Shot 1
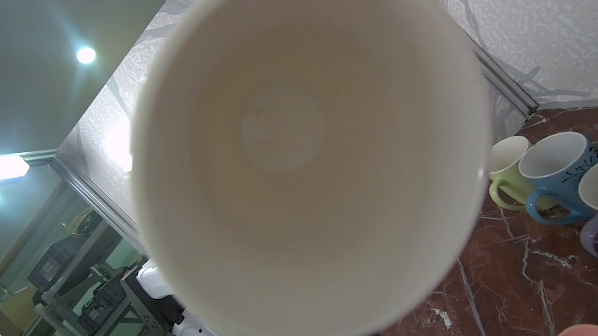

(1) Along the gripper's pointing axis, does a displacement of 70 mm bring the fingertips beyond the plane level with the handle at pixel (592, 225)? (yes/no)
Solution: no
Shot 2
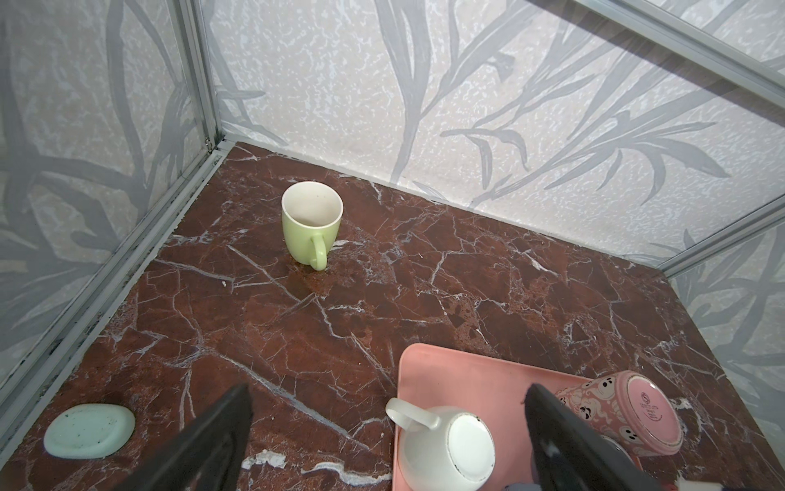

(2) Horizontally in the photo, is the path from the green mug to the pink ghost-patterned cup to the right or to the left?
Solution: right
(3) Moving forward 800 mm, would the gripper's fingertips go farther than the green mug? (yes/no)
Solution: yes
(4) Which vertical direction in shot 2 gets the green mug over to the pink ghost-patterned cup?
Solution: down
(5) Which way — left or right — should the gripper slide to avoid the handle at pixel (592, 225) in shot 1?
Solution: left
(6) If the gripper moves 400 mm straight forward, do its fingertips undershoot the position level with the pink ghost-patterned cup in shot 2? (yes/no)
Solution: no
